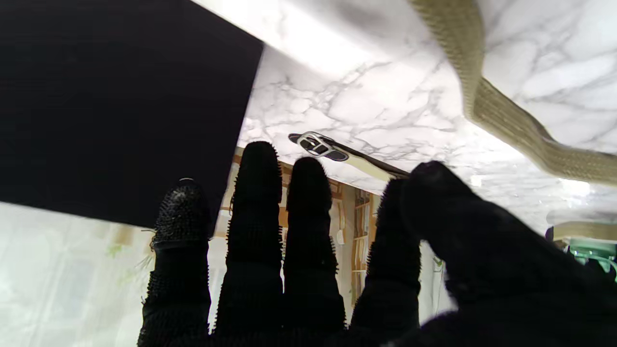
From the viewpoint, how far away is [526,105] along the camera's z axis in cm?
19.9

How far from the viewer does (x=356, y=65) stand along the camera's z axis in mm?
196

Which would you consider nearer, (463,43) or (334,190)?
(463,43)

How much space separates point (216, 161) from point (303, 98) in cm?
12.6

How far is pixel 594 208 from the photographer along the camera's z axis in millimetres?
410

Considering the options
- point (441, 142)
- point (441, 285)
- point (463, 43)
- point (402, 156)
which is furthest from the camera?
point (441, 285)

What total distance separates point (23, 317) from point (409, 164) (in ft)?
2.021

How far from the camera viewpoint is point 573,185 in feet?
1.105

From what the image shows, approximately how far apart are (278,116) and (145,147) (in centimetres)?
19.1

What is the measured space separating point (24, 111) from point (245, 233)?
12.3 centimetres

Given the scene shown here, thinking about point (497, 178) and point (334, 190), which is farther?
point (334, 190)

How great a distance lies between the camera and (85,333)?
42.1cm

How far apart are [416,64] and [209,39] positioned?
141mm

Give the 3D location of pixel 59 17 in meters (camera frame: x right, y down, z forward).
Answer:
(-0.121, -0.079, 0.129)

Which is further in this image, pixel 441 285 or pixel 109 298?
pixel 441 285

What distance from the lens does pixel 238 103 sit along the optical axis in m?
0.182

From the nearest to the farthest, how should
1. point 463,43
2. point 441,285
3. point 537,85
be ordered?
point 463,43, point 537,85, point 441,285

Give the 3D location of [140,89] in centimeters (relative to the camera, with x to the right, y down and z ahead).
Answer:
(-9.2, -4.9, 14.8)

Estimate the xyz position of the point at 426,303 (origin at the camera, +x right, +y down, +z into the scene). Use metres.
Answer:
(0.581, 0.590, 1.219)

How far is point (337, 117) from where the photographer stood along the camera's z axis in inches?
11.44

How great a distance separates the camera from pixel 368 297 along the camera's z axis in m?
0.114

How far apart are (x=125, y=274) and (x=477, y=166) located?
591 millimetres

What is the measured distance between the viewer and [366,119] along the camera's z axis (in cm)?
27.8
